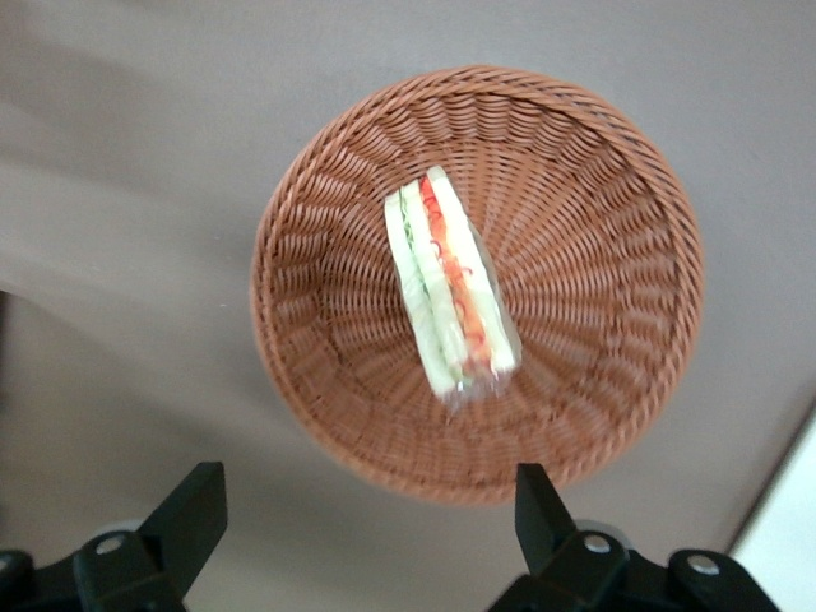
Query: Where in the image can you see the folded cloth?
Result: Not visible.
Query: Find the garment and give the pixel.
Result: Garment not visible.
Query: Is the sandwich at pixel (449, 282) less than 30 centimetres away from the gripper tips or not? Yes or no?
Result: Yes.
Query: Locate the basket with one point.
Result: (598, 244)
